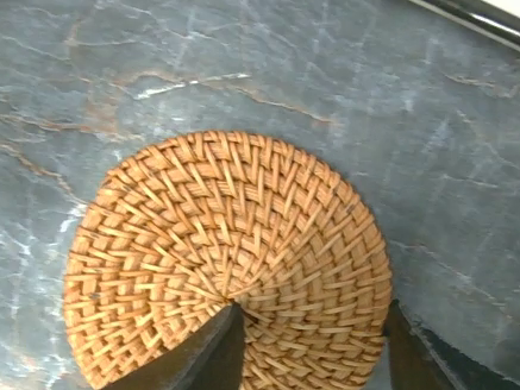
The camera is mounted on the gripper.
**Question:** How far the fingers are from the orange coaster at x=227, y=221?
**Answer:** about 3.7 cm

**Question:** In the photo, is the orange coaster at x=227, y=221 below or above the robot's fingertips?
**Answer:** above

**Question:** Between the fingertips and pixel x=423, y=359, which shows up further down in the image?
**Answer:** pixel x=423, y=359

